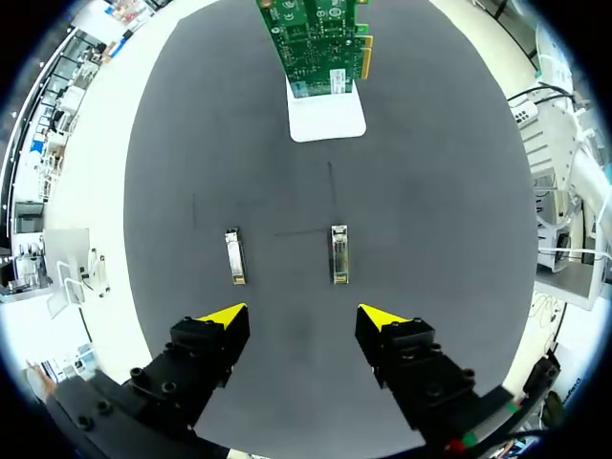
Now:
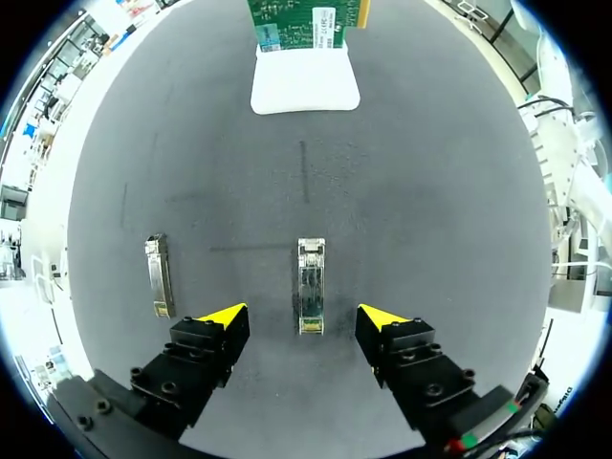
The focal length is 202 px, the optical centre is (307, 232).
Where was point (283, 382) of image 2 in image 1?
[323, 322]
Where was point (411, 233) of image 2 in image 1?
[402, 219]
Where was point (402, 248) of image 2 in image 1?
[396, 228]
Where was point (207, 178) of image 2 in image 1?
[266, 188]
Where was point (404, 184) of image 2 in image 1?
[397, 186]
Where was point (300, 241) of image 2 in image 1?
[333, 227]
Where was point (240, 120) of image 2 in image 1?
[283, 146]
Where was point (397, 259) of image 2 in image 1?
[393, 236]
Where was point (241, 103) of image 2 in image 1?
[283, 132]
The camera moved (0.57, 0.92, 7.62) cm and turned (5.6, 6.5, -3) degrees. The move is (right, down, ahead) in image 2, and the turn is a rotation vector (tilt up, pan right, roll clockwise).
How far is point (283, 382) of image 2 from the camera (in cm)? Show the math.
In image 1: (323, 322)
Lens distortion: too large to triangulate
Depth ≈ 11.1 cm
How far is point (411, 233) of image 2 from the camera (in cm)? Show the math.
In image 1: (402, 219)
Lens distortion: too large to triangulate
Depth ≈ 11.8 cm
